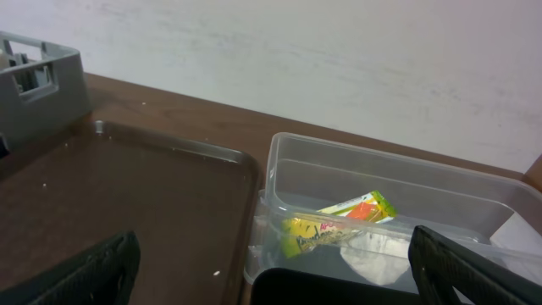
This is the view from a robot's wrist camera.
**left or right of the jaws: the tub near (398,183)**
Right.

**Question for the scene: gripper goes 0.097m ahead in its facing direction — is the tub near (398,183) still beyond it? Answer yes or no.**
Yes.

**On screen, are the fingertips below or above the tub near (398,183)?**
Below.

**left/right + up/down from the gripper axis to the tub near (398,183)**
Right: 0.162m, down: 0.109m.

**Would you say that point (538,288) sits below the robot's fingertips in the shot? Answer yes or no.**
Yes.

